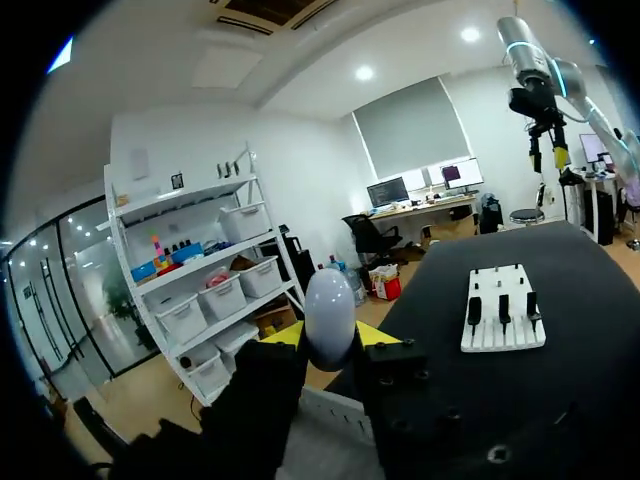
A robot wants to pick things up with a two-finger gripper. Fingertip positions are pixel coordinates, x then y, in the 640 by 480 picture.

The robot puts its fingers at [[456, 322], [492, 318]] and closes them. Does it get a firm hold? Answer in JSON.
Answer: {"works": true}

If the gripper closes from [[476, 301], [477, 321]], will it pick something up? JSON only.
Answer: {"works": false, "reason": "finger_hits_object"}

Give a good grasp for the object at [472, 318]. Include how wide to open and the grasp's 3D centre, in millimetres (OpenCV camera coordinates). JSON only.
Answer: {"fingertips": [[463, 321], [486, 319]], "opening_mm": 48, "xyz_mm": [266, 141, 300]}

